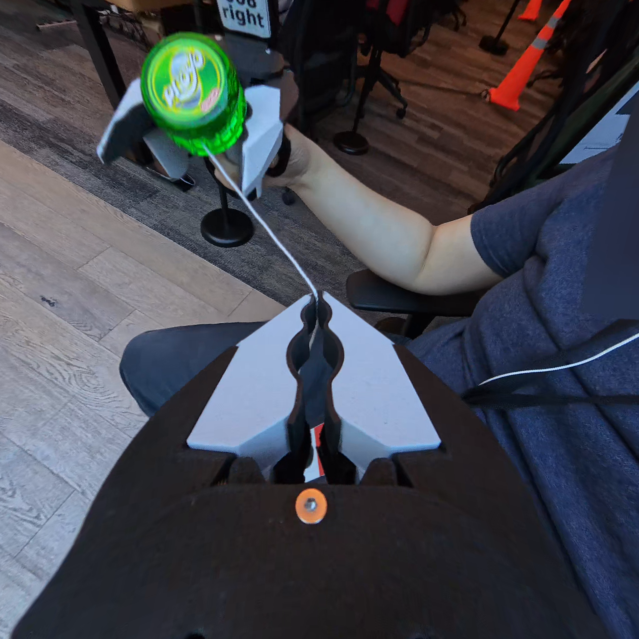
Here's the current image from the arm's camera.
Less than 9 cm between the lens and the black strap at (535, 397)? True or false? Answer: false
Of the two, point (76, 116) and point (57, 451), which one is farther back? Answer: point (76, 116)
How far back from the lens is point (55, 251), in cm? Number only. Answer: 107.9
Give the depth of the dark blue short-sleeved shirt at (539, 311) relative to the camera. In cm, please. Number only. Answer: 21.4
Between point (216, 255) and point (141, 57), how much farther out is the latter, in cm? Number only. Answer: 77.0
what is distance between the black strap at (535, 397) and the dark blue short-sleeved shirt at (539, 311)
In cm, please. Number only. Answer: 7.1
